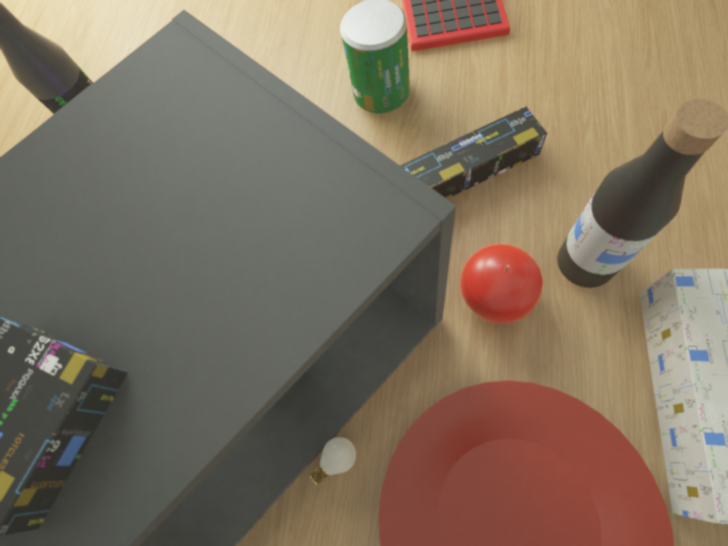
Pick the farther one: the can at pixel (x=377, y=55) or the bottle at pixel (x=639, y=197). the can
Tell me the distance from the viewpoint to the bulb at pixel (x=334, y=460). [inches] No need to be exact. about 17 inches
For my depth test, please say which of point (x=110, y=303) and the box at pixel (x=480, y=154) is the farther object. the box at pixel (x=480, y=154)
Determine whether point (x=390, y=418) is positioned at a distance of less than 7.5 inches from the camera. no
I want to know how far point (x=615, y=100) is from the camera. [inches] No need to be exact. about 23 inches
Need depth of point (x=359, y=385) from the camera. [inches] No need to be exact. about 19 inches
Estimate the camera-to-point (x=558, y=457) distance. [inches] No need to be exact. about 17 inches
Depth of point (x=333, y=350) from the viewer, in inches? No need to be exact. about 19 inches
